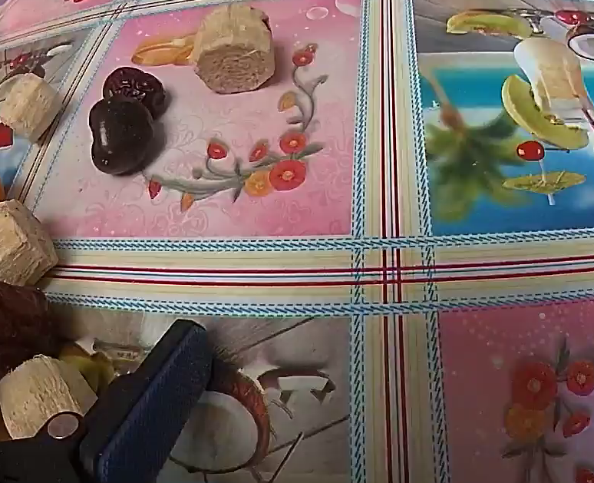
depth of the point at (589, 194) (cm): 12
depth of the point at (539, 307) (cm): 11
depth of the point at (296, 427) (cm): 11
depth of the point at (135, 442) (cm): 8
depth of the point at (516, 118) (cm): 14
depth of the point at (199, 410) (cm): 12
